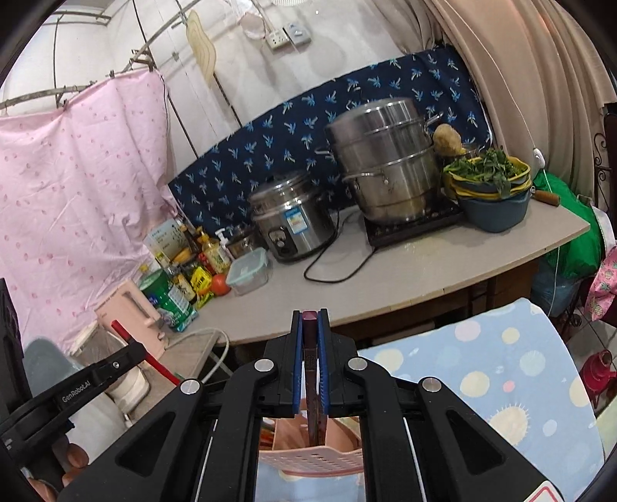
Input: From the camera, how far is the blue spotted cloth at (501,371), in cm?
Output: about 24 cm
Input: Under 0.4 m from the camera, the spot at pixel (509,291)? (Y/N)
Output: N
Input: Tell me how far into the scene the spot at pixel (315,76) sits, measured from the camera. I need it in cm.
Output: about 78 cm
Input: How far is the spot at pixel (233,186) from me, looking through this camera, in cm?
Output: about 98 cm
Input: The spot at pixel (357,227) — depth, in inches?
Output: about 32 in
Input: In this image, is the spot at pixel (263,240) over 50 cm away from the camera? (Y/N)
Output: Y
